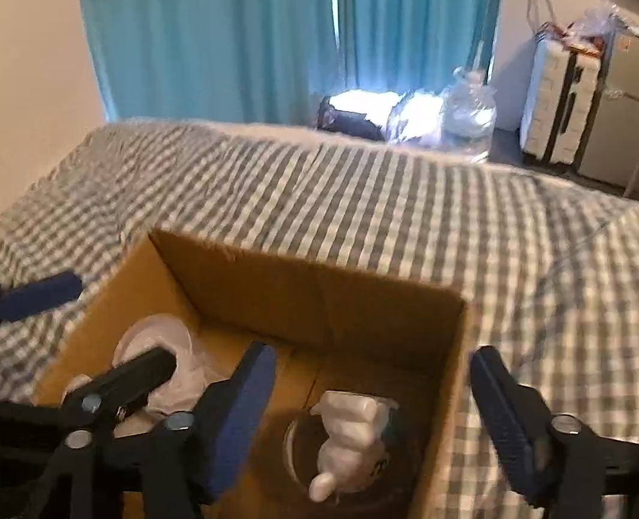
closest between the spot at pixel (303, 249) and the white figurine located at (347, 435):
the white figurine located at (347, 435)
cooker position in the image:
not visible
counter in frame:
no
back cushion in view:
no
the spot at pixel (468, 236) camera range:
12.4 inches
